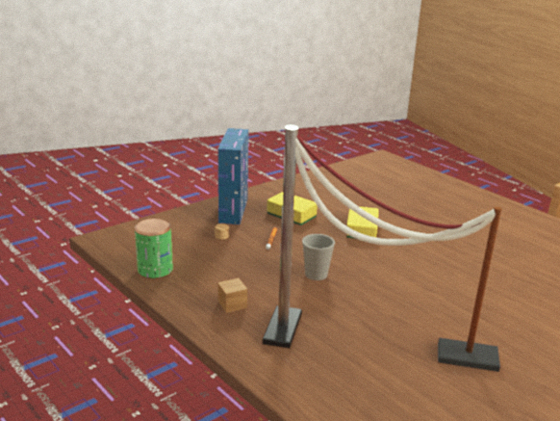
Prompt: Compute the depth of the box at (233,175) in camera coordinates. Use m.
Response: 1.61 metres.

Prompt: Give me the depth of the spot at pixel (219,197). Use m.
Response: 1.64 metres.

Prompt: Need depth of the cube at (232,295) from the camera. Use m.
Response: 1.30 metres.

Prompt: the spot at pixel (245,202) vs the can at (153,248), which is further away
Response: The spot at pixel (245,202).

